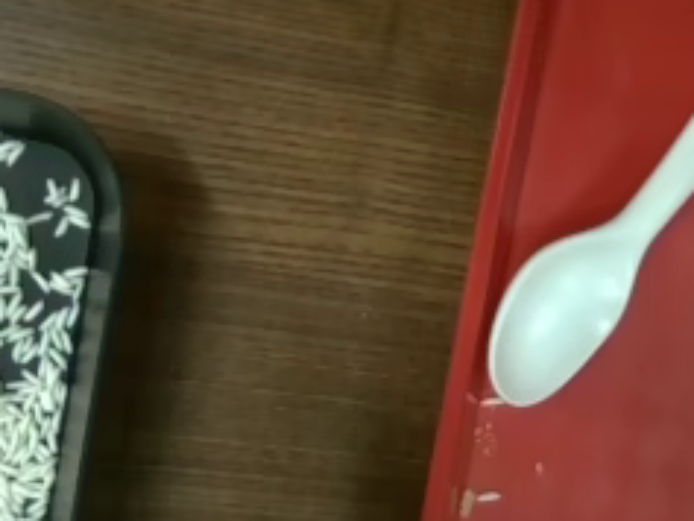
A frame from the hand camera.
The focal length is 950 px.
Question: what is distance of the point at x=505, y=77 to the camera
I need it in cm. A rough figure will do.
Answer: 26 cm

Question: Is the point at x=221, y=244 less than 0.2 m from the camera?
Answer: no

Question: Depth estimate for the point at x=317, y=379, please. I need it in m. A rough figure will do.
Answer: 0.26 m

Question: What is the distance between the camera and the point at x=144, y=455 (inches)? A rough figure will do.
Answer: 10 in

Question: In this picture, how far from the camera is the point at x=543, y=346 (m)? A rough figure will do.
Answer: 0.26 m

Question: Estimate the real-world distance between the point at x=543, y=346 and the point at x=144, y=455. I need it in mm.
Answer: 112 mm

